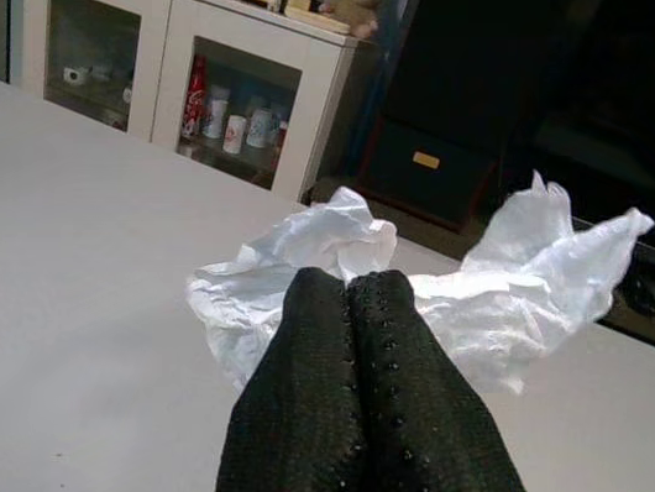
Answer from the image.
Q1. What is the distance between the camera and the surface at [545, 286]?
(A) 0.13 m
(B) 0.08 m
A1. (A) 0.13 m

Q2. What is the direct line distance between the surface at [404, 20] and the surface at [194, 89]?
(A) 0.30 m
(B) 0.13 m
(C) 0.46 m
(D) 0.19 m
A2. (C) 0.46 m

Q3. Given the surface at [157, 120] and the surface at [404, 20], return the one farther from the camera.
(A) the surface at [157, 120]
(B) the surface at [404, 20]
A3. (A) the surface at [157, 120]

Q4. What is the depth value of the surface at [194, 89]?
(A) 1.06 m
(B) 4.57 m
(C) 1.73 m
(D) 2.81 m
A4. (A) 1.06 m

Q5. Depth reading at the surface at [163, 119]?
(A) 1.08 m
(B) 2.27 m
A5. (A) 1.08 m

